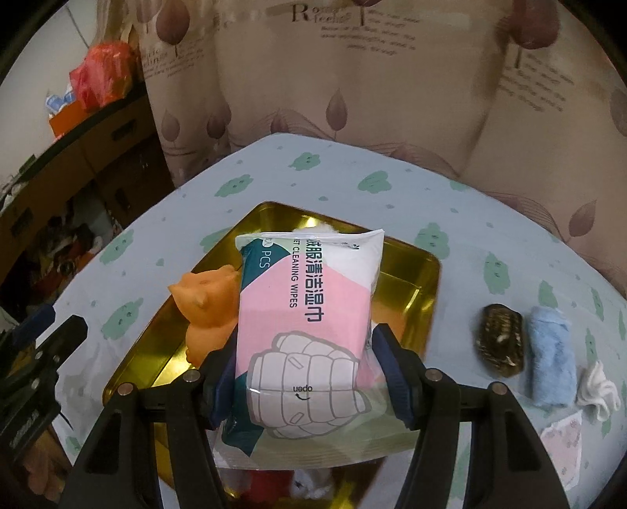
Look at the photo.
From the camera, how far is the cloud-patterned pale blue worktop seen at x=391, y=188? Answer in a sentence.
Along the camera's viewing axis, the cloud-patterned pale blue worktop seen at x=391, y=188 is 0.330 m out.
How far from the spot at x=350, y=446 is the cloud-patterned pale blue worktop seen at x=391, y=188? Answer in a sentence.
The cloud-patterned pale blue worktop seen at x=391, y=188 and the spot at x=350, y=446 sit about 0.331 m from each other.
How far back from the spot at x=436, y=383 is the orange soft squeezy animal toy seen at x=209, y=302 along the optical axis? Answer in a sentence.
The difference in camera distance, the orange soft squeezy animal toy seen at x=209, y=302 minus the spot at x=436, y=383, is 0.067 m.
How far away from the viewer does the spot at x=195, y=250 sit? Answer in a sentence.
The range from the camera to the spot at x=195, y=250 is 0.255 m.
